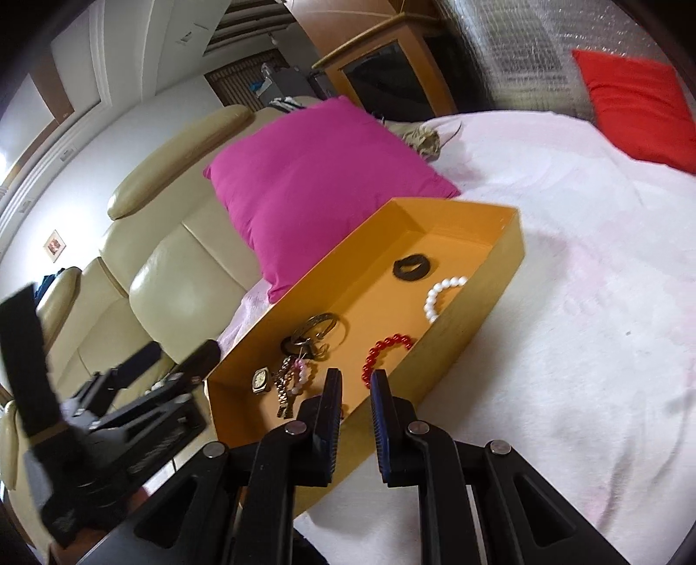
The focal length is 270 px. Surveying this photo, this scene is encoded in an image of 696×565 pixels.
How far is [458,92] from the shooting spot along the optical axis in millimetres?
625

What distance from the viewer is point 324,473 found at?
2.59 inches

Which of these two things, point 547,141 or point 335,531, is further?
point 547,141

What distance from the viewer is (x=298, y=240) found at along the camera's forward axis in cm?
40.4

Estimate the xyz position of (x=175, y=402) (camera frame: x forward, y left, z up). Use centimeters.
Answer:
(10.1, 8.4, -4.6)

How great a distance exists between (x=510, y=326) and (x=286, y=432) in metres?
0.211

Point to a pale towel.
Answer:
(587, 304)

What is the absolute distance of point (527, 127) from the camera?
365 mm

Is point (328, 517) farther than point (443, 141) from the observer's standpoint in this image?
No

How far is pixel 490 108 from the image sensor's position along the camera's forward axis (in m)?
0.669

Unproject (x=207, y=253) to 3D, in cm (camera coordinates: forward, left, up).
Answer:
(48.3, 29.6, 10.8)

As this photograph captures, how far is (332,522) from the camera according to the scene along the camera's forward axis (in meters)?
0.175

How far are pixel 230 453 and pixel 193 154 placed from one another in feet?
2.507

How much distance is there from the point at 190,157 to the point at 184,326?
454 mm

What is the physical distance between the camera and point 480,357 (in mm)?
206

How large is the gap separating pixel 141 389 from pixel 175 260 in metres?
0.358

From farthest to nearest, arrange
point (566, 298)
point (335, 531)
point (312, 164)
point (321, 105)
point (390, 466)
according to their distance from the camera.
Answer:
1. point (321, 105)
2. point (312, 164)
3. point (566, 298)
4. point (335, 531)
5. point (390, 466)

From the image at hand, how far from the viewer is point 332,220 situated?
1.311ft
